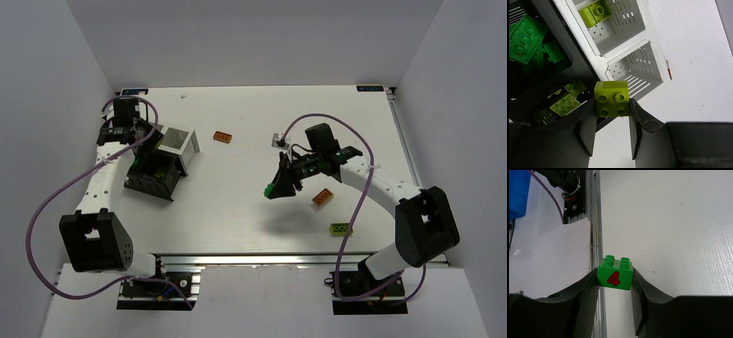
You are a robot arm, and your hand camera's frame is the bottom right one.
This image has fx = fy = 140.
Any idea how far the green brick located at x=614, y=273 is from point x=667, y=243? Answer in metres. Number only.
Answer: 0.189
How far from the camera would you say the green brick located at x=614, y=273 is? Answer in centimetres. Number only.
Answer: 12.2
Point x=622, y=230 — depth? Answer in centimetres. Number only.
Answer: 33.8
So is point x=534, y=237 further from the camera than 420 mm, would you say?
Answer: yes
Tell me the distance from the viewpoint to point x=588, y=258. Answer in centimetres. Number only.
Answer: 37.3
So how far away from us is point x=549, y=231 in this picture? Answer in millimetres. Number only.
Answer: 501
